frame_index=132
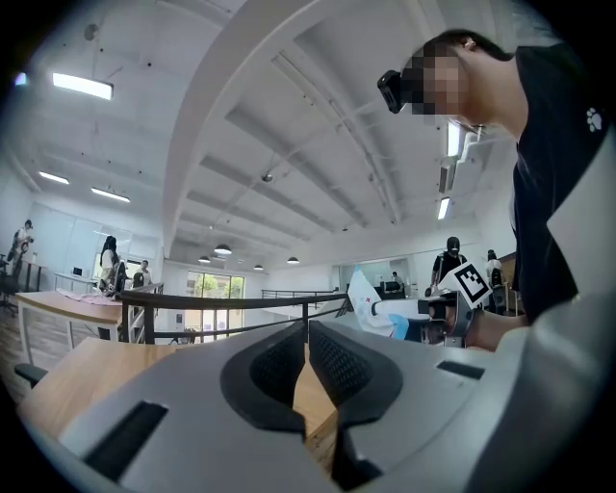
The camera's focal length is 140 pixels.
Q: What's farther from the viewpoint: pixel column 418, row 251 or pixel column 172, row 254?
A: Pixel column 172, row 254.
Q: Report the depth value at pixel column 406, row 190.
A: 3.47 m.
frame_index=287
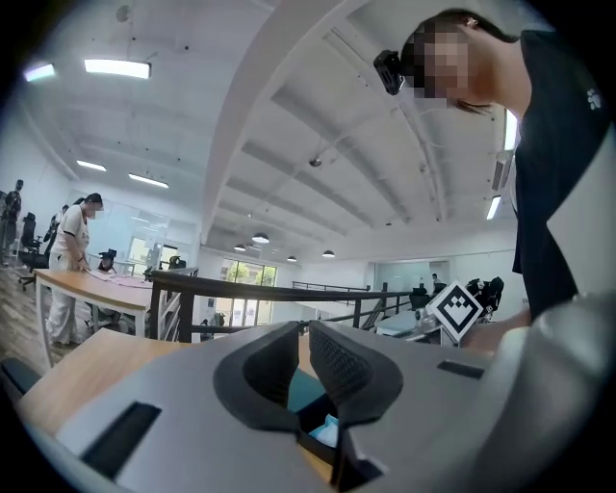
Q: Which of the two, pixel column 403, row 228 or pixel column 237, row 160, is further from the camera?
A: Pixel column 403, row 228.
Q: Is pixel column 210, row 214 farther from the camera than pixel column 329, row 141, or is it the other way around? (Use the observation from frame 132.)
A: Pixel column 210, row 214.
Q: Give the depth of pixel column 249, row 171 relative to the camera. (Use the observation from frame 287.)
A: 3.65 m.
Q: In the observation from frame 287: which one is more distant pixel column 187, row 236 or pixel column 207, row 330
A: Pixel column 187, row 236.
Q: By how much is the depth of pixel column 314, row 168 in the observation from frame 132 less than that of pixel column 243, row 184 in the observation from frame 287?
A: 1.03 m.
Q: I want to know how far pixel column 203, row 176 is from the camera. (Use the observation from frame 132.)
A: 3.10 m.
